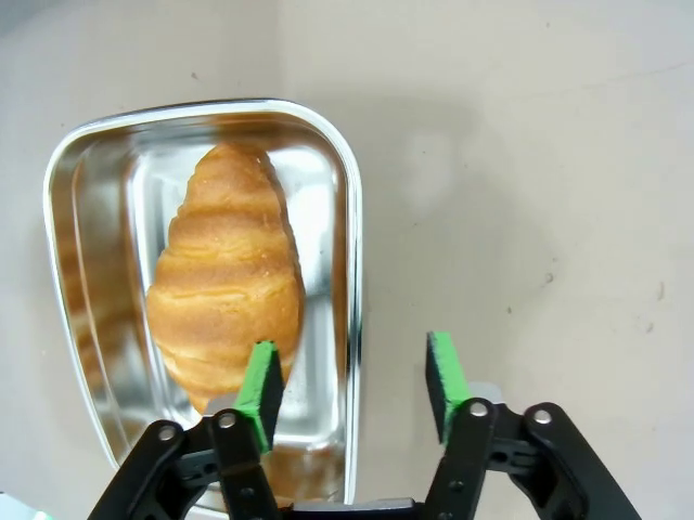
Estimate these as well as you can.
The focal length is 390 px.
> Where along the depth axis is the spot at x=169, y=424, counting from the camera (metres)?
0.09m.
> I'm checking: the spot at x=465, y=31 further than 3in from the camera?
Yes.
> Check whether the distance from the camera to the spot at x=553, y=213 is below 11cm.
No.
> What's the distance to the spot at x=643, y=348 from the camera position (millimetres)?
181mm.
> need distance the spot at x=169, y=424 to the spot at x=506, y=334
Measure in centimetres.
16cm.
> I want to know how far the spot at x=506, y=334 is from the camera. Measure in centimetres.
18cm.
